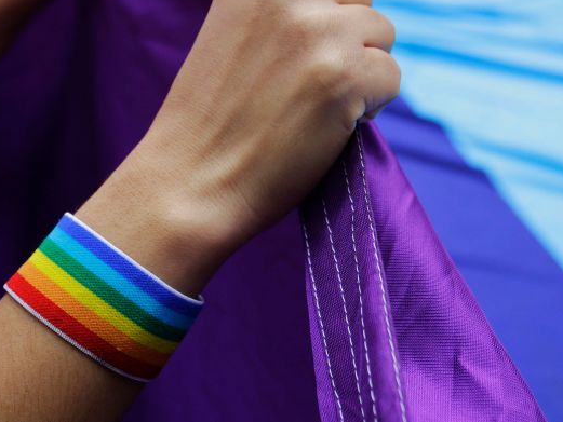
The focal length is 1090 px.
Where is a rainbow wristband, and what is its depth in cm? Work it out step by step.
Location: (103, 300)
Edge pixels: (30, 257), (176, 345)
Size in pixels = sqrt((176 - 30)**2 + (345 - 257)**2) = 170 px
Real size ~ 6.0 cm
Depth = focal length * real size / size in pixels = 1090 * 6.0 / 170 = 38.5 cm
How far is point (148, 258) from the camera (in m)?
0.386
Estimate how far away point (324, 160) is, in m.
0.411
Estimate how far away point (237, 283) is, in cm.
52.2
